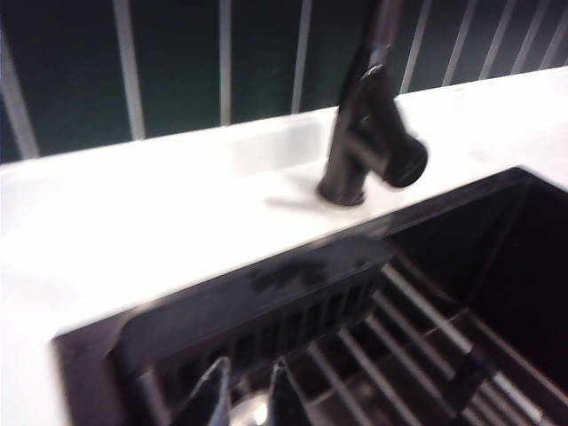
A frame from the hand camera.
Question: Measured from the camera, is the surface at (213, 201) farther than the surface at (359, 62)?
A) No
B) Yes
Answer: B) Yes

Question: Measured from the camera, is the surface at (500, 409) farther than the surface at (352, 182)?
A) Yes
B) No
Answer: B) No

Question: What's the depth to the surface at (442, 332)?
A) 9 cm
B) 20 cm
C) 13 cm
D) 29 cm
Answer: D) 29 cm

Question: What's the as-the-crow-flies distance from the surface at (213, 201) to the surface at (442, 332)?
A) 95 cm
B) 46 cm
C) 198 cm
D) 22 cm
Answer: D) 22 cm

